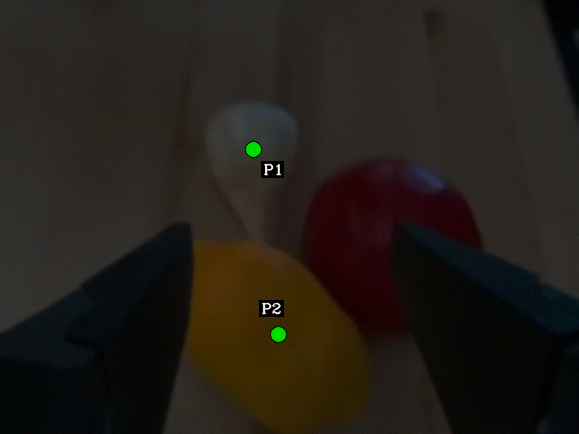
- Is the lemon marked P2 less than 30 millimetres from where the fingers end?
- no
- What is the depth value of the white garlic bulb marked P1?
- 202 millimetres
